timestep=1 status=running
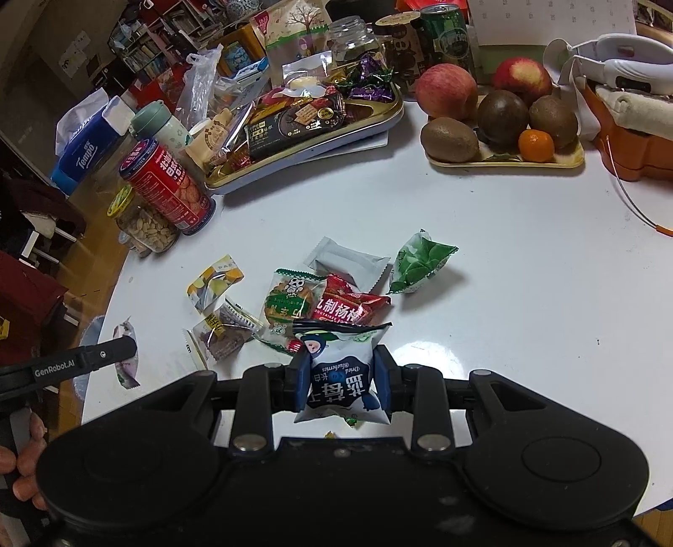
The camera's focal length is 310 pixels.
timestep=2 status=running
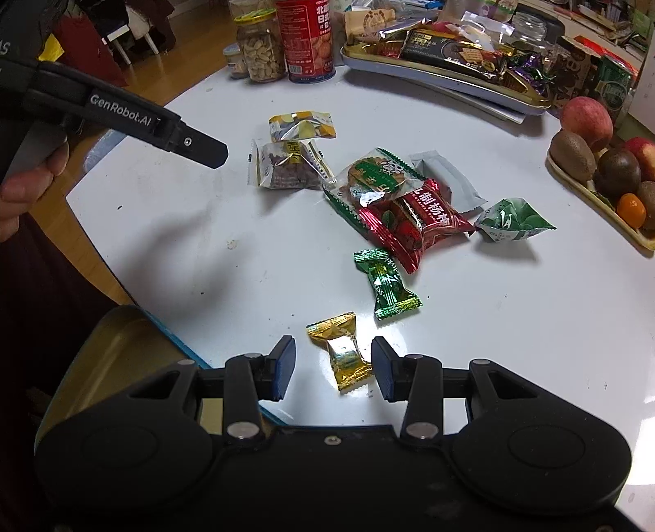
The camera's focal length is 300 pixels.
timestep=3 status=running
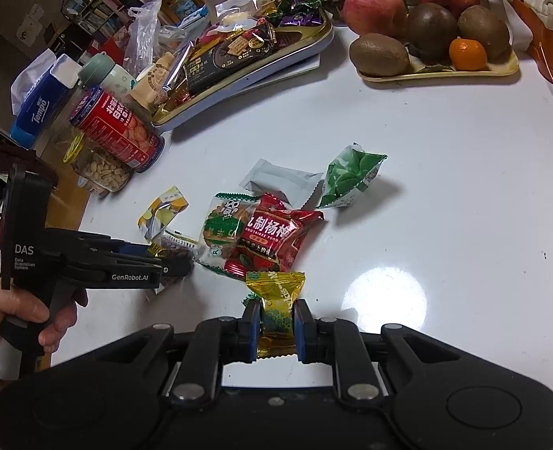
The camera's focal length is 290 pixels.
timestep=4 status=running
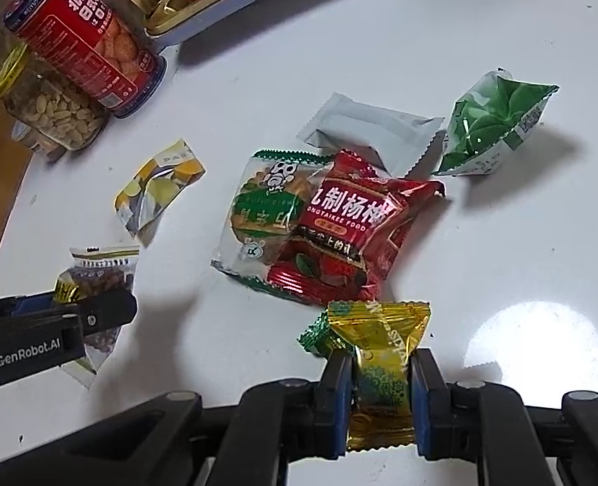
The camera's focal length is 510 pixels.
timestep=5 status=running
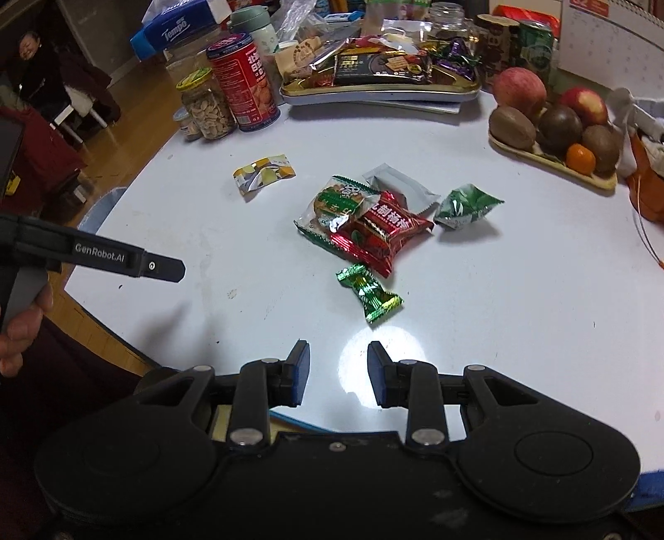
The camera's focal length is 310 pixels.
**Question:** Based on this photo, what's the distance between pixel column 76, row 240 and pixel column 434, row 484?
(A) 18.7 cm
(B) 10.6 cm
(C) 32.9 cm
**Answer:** (A) 18.7 cm

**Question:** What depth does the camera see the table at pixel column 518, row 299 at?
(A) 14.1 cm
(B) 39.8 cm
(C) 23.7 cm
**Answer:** (C) 23.7 cm

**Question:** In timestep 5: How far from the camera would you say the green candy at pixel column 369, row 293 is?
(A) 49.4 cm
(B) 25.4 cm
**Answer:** (B) 25.4 cm

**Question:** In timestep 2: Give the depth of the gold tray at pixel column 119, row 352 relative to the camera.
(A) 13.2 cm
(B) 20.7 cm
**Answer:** (B) 20.7 cm

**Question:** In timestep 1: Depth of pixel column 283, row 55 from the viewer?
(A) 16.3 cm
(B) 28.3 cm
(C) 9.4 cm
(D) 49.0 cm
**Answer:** (D) 49.0 cm

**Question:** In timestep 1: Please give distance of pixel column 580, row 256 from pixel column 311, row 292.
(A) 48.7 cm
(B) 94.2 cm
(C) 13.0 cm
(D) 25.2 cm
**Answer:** (D) 25.2 cm

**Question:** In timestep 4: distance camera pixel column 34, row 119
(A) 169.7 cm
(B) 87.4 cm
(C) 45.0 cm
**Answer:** (C) 45.0 cm

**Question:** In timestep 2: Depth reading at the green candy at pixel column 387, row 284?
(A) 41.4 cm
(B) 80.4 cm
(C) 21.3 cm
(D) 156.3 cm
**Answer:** (C) 21.3 cm

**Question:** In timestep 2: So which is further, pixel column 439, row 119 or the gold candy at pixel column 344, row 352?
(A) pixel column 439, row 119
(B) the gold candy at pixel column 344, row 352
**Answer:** (A) pixel column 439, row 119

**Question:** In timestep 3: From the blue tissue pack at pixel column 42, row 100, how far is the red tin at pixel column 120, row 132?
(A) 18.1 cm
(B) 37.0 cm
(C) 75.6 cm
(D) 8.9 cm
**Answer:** (A) 18.1 cm

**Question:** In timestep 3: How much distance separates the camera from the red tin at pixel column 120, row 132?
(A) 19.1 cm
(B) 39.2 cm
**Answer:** (B) 39.2 cm

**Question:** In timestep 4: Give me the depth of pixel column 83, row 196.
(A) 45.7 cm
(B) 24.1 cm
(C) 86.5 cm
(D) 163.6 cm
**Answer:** (A) 45.7 cm

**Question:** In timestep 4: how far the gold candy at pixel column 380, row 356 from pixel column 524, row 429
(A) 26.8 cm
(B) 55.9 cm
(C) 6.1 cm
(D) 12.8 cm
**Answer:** (C) 6.1 cm

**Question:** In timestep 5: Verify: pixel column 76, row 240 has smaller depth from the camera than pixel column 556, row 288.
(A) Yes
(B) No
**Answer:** (A) Yes

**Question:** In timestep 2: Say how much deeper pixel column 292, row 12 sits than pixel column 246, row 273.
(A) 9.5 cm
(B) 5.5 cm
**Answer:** (B) 5.5 cm

